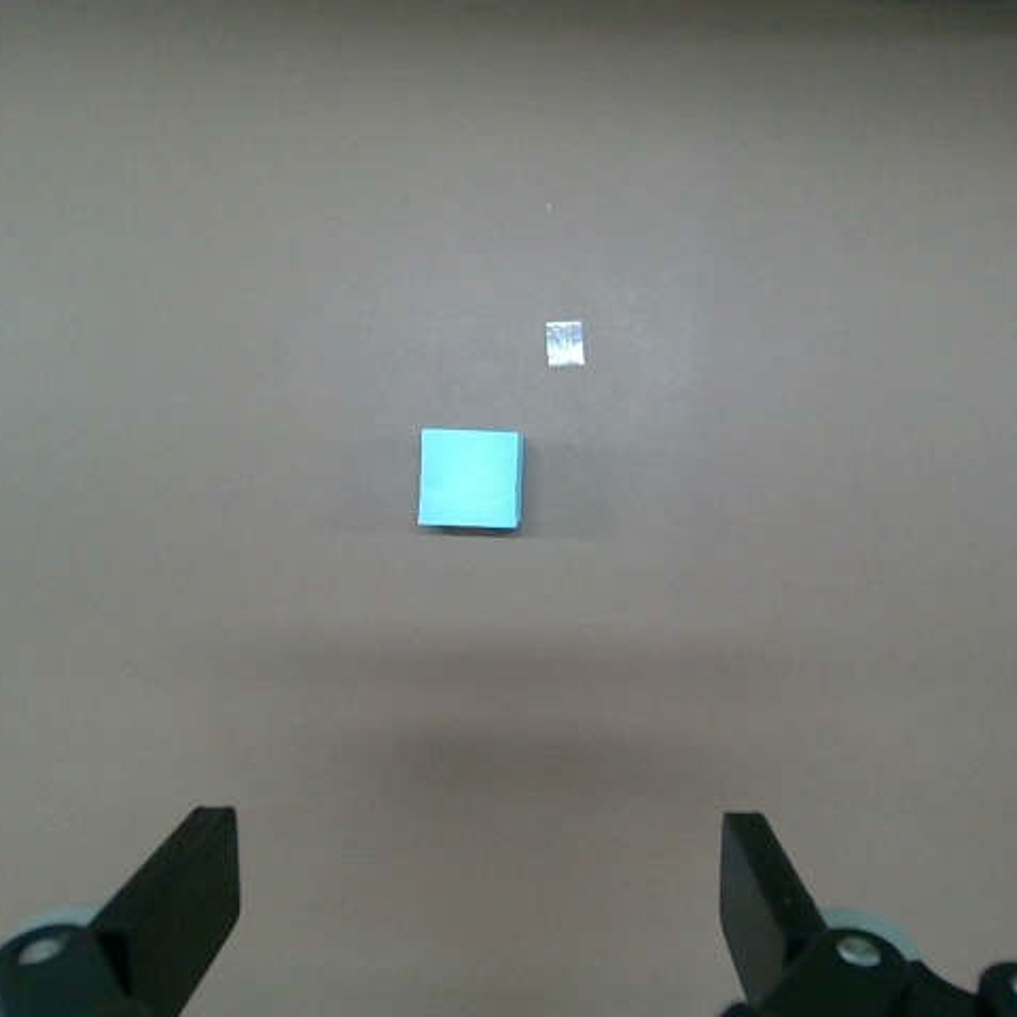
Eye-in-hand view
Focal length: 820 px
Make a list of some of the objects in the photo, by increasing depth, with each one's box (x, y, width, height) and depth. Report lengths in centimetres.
- light blue cube: [417, 428, 108, 102]; 51.6 cm
- small silver square: [545, 322, 40, 45]; 56.7 cm

